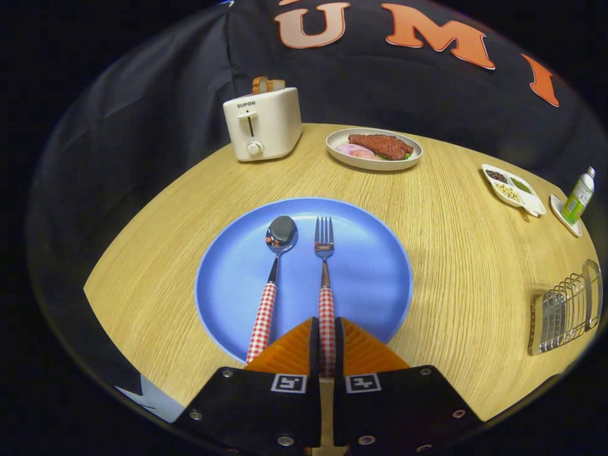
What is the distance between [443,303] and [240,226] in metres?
0.239

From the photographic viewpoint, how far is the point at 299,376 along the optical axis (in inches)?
2.57

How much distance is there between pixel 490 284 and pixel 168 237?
44.6cm

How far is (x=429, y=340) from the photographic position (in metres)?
0.132

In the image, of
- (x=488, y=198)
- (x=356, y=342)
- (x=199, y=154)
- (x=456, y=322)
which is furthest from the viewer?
(x=199, y=154)

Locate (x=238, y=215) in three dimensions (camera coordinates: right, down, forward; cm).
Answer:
(-9.6, -2.1, 29.4)

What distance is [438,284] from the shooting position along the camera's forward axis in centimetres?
17.2

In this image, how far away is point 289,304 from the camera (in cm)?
17.4

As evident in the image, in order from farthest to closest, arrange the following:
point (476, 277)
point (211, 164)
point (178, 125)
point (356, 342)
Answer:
point (178, 125) → point (211, 164) → point (476, 277) → point (356, 342)

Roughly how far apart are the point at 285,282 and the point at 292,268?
19 mm

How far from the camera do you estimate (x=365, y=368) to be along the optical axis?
7.2 cm

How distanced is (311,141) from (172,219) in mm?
375

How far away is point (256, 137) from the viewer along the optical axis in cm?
36.7

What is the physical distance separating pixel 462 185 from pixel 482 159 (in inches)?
9.48

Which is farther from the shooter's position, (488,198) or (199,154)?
(199,154)

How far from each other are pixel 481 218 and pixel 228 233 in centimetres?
35.1

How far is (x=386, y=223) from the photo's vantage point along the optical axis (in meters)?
0.247

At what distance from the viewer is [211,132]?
0.780 m

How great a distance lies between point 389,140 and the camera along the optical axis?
378mm

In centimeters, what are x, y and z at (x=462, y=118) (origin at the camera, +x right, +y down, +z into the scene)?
(46.9, -40.2, 40.8)

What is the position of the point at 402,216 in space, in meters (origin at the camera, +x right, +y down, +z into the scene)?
(0.130, -0.019, 0.253)

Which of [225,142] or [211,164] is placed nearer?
[211,164]

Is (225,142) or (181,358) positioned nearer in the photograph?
(181,358)
